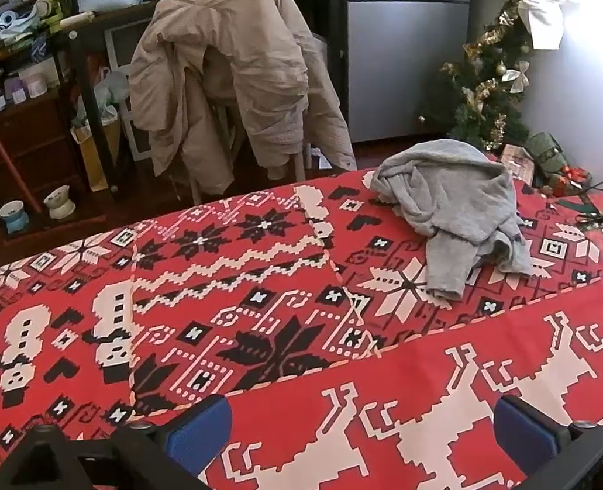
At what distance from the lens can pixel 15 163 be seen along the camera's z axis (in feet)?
5.06

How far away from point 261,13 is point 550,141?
0.94 meters

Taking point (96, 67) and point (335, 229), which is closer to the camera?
point (335, 229)

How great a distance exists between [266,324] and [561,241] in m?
0.36

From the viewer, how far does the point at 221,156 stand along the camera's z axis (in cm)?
128.4

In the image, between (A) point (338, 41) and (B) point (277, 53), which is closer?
(B) point (277, 53)

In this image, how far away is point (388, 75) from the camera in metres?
1.59

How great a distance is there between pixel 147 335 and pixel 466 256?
0.33 m

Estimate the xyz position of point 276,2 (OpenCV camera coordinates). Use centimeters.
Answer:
(-8.0, -60.4, 95.6)

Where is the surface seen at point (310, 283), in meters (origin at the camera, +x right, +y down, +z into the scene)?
(0.010, 0.039, 0.444)

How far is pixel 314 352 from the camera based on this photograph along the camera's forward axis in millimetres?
374

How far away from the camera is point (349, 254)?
0.47m

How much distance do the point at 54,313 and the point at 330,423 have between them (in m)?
0.35

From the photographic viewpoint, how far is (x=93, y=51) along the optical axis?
5.187 feet

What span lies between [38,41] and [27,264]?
4.316 ft

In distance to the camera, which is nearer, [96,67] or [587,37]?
[587,37]

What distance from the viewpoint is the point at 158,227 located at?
557 mm

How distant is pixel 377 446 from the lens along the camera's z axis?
29.3 centimetres

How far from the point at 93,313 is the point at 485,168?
49.0 centimetres

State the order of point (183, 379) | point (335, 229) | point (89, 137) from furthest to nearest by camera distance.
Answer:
point (89, 137) → point (335, 229) → point (183, 379)

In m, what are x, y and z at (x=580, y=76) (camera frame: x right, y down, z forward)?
(0.841, -0.565, 1.078)

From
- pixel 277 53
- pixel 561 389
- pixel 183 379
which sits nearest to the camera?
pixel 561 389

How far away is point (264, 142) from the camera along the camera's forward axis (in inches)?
46.45
